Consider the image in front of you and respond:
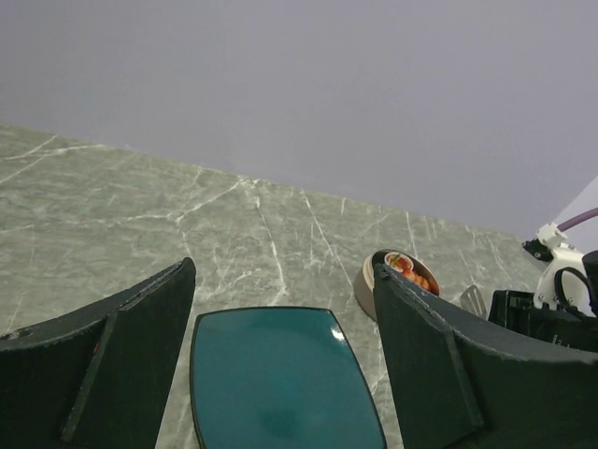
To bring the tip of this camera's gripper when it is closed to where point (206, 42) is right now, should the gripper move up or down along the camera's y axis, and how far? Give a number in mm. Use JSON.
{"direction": "up", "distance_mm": 287}

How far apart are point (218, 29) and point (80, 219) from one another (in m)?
0.325

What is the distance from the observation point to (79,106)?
56.4cm

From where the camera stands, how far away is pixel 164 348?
0.119 meters

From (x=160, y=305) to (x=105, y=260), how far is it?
1.202ft

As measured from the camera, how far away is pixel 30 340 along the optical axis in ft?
0.231

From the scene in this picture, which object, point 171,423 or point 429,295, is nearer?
point 429,295

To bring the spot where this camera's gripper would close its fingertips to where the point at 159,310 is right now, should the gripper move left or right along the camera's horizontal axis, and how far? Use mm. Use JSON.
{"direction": "left", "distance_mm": 37}

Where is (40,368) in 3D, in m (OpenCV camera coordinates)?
(-0.044, 0.024, 0.063)

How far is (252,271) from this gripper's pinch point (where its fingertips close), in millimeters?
356

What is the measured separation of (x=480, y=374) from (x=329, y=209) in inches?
24.65

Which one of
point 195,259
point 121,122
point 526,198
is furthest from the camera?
point 526,198

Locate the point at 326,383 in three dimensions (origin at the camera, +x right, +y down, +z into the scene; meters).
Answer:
(0.031, 0.168, 0.393)

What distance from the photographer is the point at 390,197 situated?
75.8cm

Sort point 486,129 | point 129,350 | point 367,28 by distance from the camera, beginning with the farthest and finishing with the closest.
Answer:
point 486,129 > point 367,28 > point 129,350

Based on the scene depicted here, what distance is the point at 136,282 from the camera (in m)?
0.423

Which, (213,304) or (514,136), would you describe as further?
(514,136)

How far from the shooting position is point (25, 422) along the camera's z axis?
0.205 feet

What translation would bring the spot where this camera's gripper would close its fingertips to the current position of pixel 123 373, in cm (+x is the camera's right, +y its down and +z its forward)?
(-3.8, 2.0, -5.7)

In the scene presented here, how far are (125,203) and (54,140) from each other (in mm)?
178

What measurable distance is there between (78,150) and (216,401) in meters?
0.453

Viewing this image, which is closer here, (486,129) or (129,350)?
(129,350)

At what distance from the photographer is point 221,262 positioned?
49.3 centimetres

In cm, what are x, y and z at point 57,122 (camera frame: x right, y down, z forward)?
(-38.1, -16.6, 57.3)

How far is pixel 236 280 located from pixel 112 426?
0.392 metres

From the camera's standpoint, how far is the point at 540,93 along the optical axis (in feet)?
2.118

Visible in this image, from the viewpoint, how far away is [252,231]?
1.841 feet
